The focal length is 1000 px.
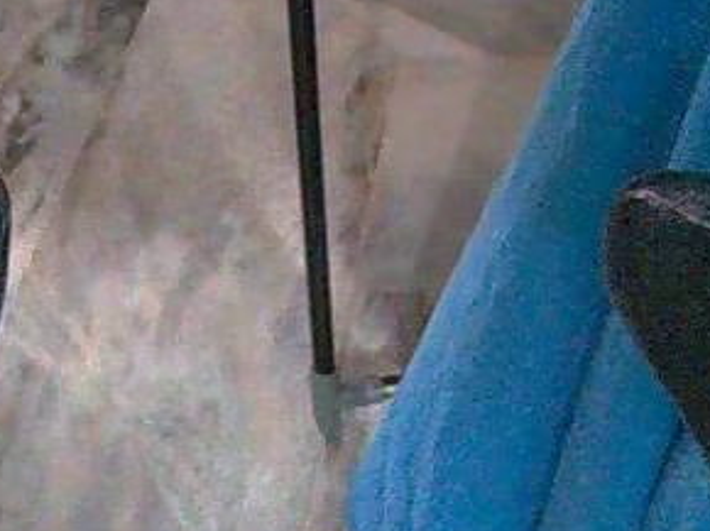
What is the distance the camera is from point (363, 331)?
85.7 cm

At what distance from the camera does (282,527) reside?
0.763 metres

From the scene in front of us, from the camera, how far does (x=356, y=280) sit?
0.884m

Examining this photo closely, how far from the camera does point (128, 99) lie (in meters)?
0.982

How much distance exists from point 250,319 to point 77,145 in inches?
10.22

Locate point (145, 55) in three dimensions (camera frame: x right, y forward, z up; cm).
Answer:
(-22.2, 101.9, 22.1)

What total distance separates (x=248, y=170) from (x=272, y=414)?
25.0cm

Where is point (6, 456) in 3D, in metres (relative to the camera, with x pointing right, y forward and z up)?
(-0.272, 0.772, -0.148)

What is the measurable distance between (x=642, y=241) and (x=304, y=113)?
1.832 feet

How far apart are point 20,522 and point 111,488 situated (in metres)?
0.070

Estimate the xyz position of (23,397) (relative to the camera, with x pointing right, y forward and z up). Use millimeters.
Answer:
(-269, 800, -107)

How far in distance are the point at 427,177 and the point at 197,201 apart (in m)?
0.219

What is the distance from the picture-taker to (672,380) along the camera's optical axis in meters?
0.098

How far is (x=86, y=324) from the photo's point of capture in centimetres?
84.0

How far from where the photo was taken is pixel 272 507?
77.0 centimetres

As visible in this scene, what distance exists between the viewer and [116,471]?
30.47 inches

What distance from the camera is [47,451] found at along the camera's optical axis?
77.7 centimetres
